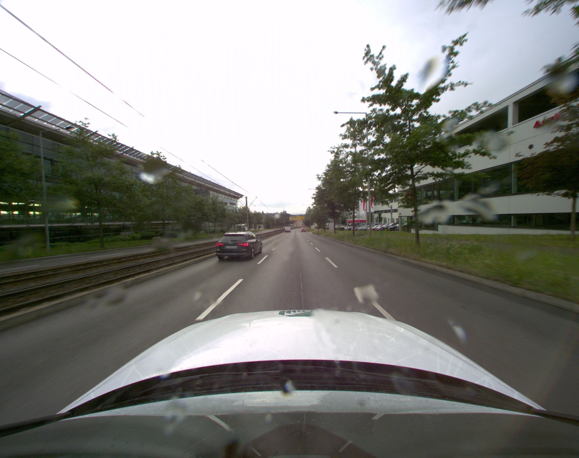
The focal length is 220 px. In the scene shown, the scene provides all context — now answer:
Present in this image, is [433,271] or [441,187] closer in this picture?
[433,271]

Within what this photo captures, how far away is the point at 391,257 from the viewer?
1062 centimetres

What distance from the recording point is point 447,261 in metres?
7.79

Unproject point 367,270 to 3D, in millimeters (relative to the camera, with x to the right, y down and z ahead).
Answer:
(2597, 1495, 7625)

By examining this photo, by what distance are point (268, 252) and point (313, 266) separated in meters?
6.51

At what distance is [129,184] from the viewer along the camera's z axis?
82.9 ft

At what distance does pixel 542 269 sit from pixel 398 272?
3246 millimetres

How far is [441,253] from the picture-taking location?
8669 millimetres

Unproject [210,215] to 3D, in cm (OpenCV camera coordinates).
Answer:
(-1926, -284, 4992)

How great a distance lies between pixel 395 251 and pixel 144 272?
36.8ft

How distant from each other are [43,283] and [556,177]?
70.2 ft

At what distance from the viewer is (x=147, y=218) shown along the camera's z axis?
104 ft

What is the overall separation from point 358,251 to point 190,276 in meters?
9.97

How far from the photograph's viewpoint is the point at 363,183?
2203 centimetres

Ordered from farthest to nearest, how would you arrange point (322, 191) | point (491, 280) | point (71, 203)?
point (322, 191), point (71, 203), point (491, 280)

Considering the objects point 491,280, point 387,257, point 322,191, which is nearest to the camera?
point 491,280

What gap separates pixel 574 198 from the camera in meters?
10.9

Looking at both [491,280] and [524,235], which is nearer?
[491,280]

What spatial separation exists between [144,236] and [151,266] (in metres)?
38.6

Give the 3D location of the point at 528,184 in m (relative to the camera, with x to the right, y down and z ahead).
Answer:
(11.88, -2.14, 10.97)

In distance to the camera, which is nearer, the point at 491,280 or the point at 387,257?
the point at 491,280

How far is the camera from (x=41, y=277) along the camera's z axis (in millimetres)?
7897

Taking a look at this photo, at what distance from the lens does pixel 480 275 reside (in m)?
5.99
